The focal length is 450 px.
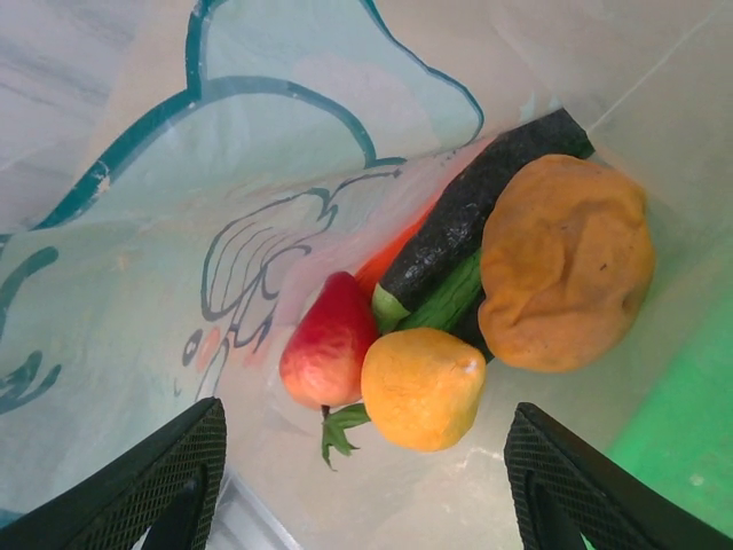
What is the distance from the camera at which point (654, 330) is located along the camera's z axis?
0.761 ft

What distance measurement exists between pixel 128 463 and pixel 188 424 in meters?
0.014

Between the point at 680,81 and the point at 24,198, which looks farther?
the point at 24,198

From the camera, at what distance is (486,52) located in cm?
28.4

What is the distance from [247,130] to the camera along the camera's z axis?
37.0 cm

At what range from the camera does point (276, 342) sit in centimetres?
34.0

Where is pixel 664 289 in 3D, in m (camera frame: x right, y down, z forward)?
(0.156, 0.009, 0.231)

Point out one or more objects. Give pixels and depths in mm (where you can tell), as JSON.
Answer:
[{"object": "strawberry", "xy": [330, 344], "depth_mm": 225}, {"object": "small orange fruit", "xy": [424, 387], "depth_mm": 185}, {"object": "dark long vegetable", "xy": [481, 215]}, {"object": "carrot", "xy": [376, 267]}, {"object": "green cucumber", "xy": [441, 304]}]

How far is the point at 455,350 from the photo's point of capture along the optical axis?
0.189 m

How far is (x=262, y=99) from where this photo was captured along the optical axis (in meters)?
0.366

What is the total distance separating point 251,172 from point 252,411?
0.190 meters

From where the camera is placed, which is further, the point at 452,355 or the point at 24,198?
the point at 24,198

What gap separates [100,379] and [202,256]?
0.170m

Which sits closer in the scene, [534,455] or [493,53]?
[534,455]

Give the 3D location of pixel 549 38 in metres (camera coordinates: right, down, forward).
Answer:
(0.111, -0.140, 0.267)

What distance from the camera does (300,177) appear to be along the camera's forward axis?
342 mm

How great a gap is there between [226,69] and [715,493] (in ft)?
1.436

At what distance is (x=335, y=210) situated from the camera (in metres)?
0.324
